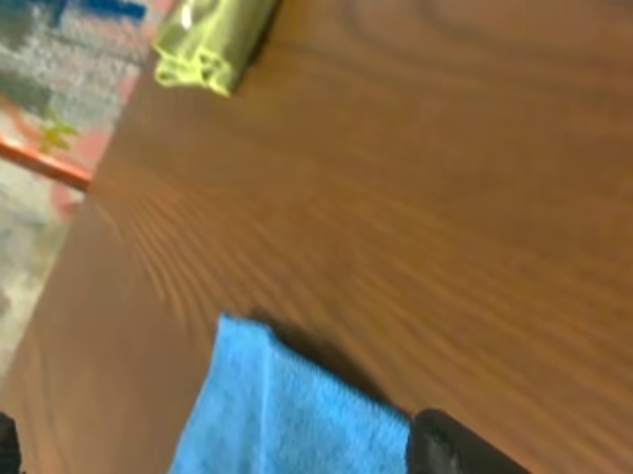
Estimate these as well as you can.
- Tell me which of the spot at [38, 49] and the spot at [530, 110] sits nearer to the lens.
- the spot at [530, 110]
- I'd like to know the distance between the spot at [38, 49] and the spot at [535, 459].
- 41.3 inches
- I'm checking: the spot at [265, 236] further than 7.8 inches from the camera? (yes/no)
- yes
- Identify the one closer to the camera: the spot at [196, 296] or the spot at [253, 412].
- the spot at [253, 412]
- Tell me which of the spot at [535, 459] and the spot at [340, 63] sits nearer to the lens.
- the spot at [535, 459]
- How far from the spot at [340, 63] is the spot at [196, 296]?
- 7.2 inches
